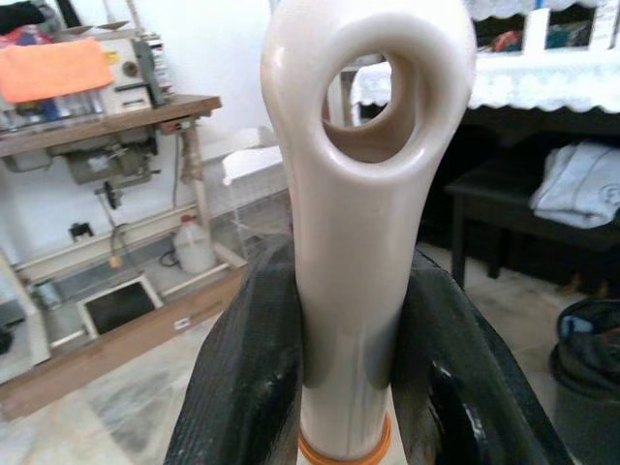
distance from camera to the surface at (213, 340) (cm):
7.3
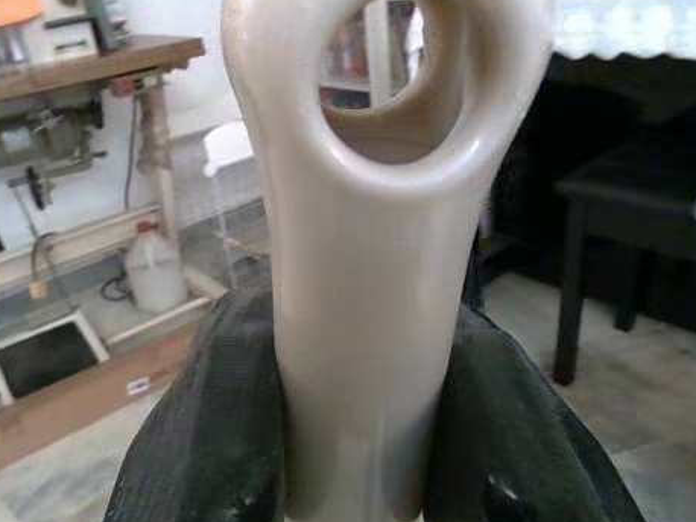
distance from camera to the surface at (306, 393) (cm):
7.0
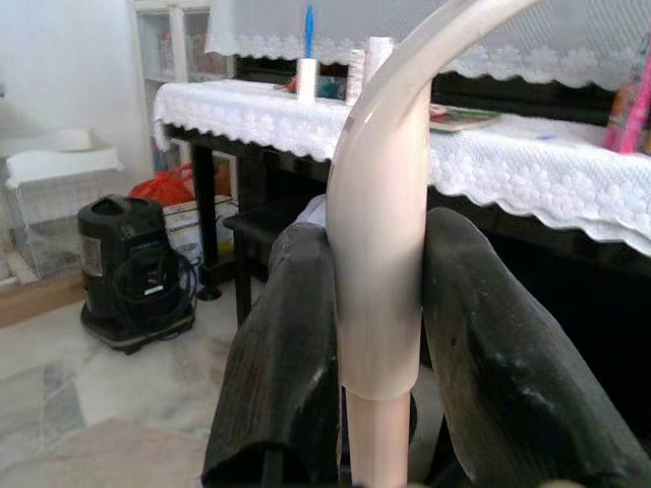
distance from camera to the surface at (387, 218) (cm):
7.9
